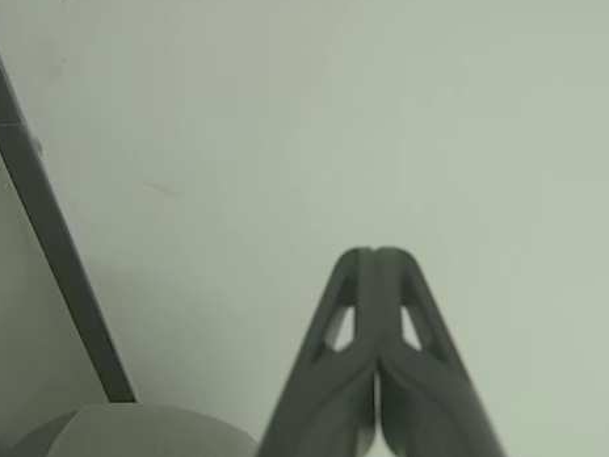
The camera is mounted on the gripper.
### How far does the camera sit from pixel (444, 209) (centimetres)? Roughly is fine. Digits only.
62

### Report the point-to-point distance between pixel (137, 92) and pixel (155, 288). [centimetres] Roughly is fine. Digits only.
22

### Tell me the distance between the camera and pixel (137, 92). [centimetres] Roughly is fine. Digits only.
65

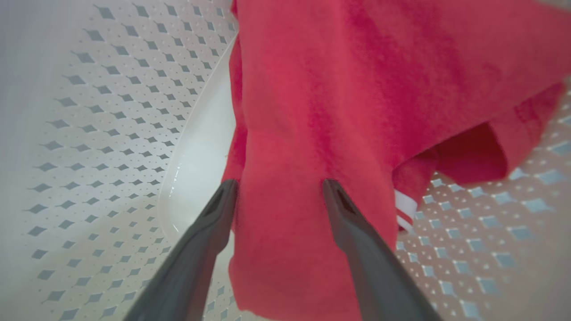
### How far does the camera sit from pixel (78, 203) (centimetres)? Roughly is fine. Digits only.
16

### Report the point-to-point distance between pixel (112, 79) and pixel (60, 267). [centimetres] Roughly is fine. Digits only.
14

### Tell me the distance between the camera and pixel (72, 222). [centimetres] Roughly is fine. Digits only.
16

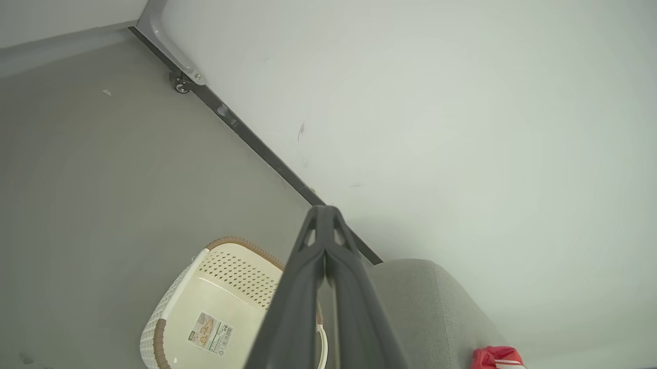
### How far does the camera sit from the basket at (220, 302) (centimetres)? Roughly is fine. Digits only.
56

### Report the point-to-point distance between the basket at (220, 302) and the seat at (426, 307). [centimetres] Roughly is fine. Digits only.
51

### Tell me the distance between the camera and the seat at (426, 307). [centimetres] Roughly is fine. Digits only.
64

